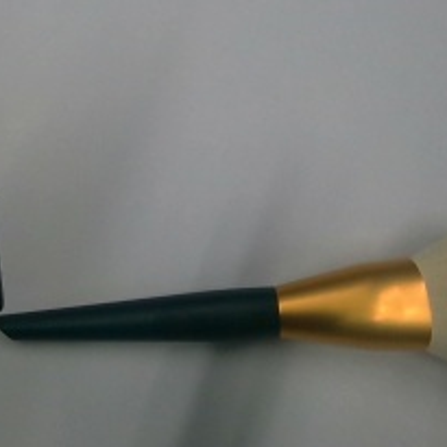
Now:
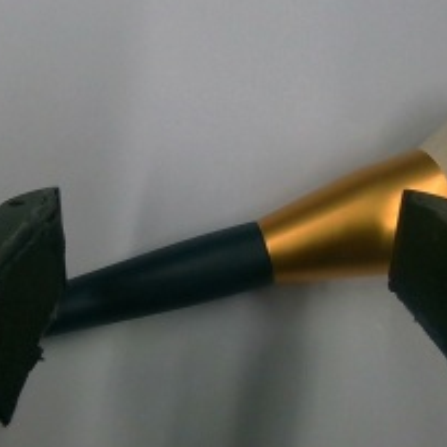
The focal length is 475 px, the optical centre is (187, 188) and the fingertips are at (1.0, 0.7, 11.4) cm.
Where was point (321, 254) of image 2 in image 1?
[321, 323]
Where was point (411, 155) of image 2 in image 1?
[402, 262]
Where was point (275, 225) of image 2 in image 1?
[289, 292]
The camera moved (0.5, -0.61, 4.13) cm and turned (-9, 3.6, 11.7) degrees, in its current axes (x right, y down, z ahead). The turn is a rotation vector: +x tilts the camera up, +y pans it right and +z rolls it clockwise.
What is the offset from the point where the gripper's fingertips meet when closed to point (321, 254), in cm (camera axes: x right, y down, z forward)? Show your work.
Same point in image 1: (321, 323)
Lens distortion: small
Corrected for the turn = (321, 323) rotated by (9, -3.6, -11.7) degrees = (302, 219)
Parallax in y = 219 - 254 = -35 px
Pixels from centre = 219 - 188 = 31 px
Depth = (focal length * move down - pixels from centre * move ahead) / parallax = (475 * (-0.61) - 31 * 4.13) / (-35) = (-289.75 - 128.03) / (-35) = -417.78 / (-35) = 11.9 cm
Right of the camera = (x - centre x) * depth / focal length = (321 - 187) * 11.9 / 475 = 3.4 cm
Down from the camera = (y - centre y) * depth / focal length = (254 - 188) * 11.9 / 475 = 1.7 cm
Offset = (right, down, depth) - fingertips = (3.4, 1.7, 11.9) - (1.0, 0.7, 11.4) = (2.4, 1.0, 0.5) cm
Between the fingers? maybe
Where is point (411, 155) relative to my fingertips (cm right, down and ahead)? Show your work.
Same point in image 1: (402, 262)
Lens distortion: small
Corrected for the turn = (402, 262) rotated by (9, -3.6, -11.7) degrees = (369, 146)
Parallax in x = 369 - 411 = -42 px
Pixels from centre = 369 - 187 = 182 px
Depth = (focal length * move right - pixels from centre * move ahead) / parallax = (475 * 0.5 - 182 * 4.13) / (-42) = (237.5 - 751.66) / (-42) = -514.16 / (-42) = 12.2 cm
Right of the camera = (x - centre x) * depth / focal length = (411 - 187) * 12.2 / 475 = 5.8 cm
Down from the camera = (y - centre y) * depth / focal length = (155 - 188) * 12.2 / 475 = -0.8 cm
Offset = (right, down, depth) - fingertips = (5.8, -0.8, 12.2) - (1.0, 0.7, 11.4) = (4.8, -1.5, 0.8) cm
Between the fingers? maybe
